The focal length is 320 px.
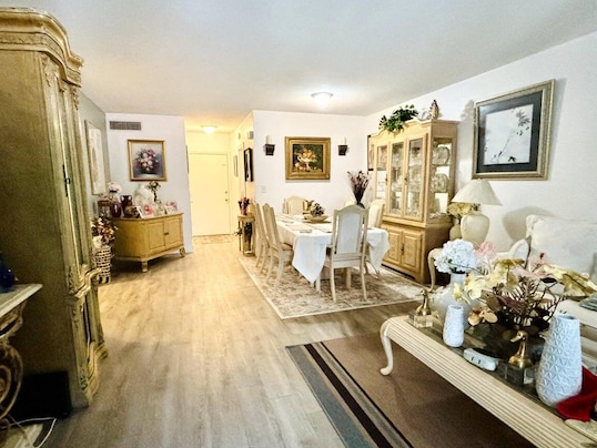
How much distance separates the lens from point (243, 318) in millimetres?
2935

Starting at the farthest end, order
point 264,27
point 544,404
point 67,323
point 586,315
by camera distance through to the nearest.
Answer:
point 264,27
point 586,315
point 67,323
point 544,404

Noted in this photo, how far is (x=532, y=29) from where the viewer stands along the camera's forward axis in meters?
2.51

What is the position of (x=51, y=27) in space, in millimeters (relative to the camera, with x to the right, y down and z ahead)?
(-1186, -944, 1541)

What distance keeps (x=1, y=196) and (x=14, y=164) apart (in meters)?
0.17

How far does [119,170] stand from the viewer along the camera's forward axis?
5293mm

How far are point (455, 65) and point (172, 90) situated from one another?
3207 mm

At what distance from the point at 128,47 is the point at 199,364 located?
2.61 meters

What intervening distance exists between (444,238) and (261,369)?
2886 mm

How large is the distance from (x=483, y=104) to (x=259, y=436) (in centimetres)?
377

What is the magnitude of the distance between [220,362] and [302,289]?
1.58 metres

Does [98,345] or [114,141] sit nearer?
[98,345]

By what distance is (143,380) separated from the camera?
2.00 m

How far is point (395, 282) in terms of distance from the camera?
395 centimetres

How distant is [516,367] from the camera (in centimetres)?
131

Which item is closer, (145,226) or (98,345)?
(98,345)

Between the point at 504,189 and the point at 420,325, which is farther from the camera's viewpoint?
the point at 504,189

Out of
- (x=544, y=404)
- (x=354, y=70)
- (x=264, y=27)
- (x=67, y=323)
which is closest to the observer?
(x=544, y=404)

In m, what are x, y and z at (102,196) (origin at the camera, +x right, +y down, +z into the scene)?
(-2.94, -0.40, 4.75)

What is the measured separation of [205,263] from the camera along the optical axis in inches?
198

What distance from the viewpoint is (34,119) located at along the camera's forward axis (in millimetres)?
1514

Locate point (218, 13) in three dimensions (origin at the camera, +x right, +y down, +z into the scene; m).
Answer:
(-0.54, -1.40, 2.16)

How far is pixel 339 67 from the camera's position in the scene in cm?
322
